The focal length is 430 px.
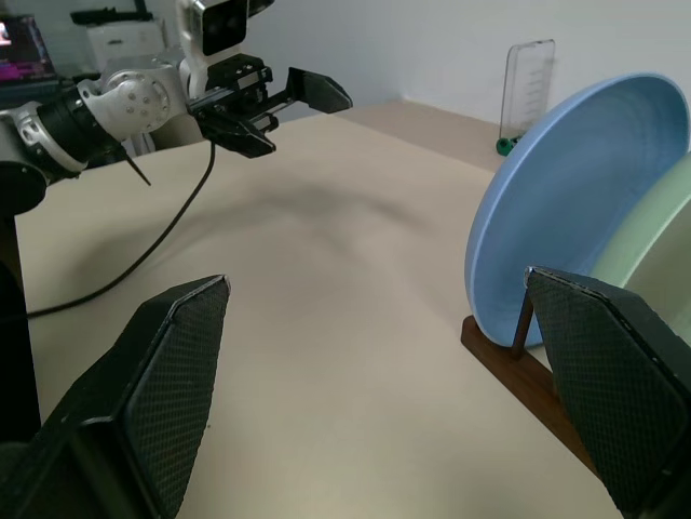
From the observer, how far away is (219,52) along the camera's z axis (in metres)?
0.338

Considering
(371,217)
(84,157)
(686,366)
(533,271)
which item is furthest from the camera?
(371,217)

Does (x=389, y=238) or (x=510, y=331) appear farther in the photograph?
(x=389, y=238)

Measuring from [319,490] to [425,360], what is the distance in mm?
125

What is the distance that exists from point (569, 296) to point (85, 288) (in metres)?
0.448

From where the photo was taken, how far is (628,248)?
0.161 m

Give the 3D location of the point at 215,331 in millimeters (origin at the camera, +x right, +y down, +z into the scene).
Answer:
(-26, 15, 89)

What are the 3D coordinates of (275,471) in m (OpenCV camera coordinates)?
(-0.039, 0.131, 0.258)

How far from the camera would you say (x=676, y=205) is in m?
0.154

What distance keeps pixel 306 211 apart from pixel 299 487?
0.333 m

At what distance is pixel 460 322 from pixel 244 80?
0.267 meters

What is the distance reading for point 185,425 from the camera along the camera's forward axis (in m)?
0.072

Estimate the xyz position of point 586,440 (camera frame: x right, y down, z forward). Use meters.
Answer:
(0.046, 0.034, 0.078)

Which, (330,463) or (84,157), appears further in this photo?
(84,157)

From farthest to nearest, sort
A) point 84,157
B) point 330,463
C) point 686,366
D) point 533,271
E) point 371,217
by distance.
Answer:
1. point 371,217
2. point 84,157
3. point 330,463
4. point 533,271
5. point 686,366

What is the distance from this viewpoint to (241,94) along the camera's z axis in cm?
34.6

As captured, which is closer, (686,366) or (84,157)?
(686,366)

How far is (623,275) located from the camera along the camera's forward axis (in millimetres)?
158

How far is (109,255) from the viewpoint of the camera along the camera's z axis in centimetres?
46.2

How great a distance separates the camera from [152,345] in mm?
66

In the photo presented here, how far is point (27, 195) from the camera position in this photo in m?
0.363

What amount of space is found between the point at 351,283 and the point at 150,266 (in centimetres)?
21.3

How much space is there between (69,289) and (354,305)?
285mm
